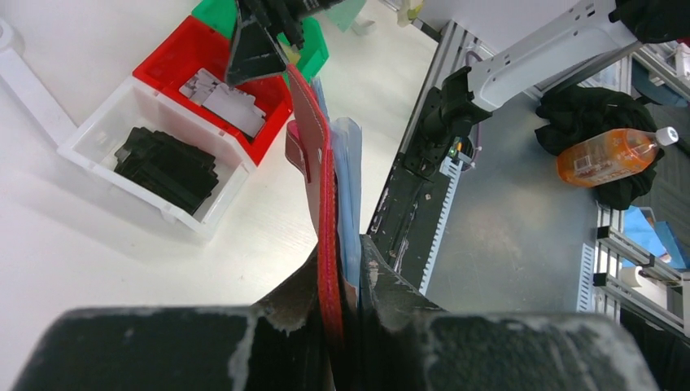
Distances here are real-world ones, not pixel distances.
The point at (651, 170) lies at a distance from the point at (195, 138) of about 98 cm.
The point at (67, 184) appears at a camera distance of 43 cm.
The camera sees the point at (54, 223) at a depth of 41 cm.
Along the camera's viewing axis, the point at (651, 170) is 82 cm out.
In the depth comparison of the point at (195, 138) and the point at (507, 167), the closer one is the point at (195, 138).
